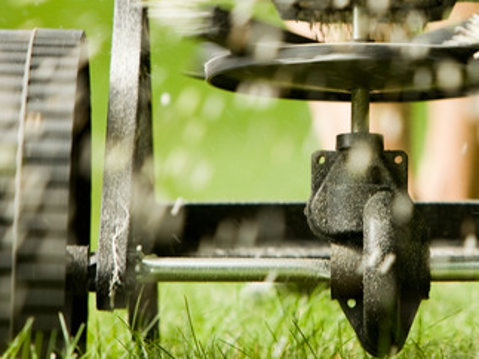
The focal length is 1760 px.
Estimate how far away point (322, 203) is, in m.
1.175
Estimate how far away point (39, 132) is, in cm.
115.9
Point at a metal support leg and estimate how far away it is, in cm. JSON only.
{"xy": [129, 143], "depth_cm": 117.6}
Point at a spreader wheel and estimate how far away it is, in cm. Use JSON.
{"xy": [27, 193], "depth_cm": 114.5}
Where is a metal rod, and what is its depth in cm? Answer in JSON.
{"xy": [322, 267], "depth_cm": 116.1}
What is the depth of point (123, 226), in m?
1.153
